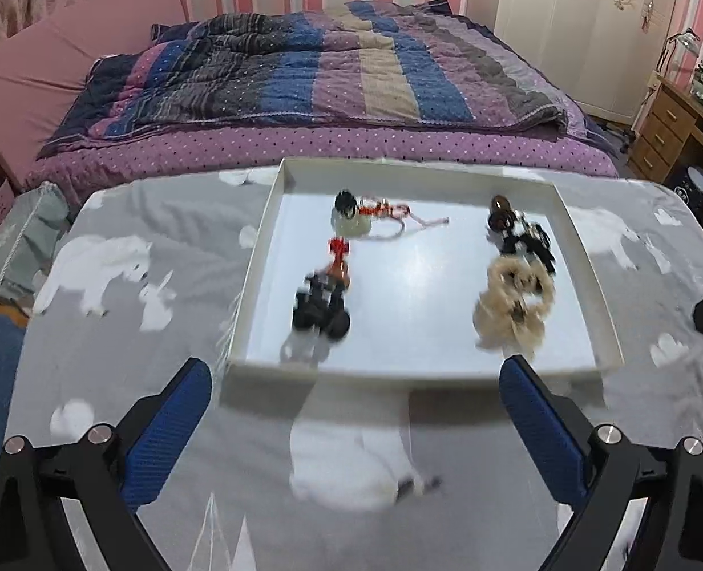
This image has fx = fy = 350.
Depth reading at the white tray at <594, 292>?
Answer: 11.4 inches
Work out how far the striped quilt at <319, 71> is from the cream scrunchie at <512, 298>.
Answer: 45.7 inches
How far is the white tray at <594, 292> from the red knot at <339, 247>?
Answer: 10.1 inches
Can you estimate how far the spot at <275, 294> is from the black scrunchie at <526, 241>?
Answer: 10.3 inches
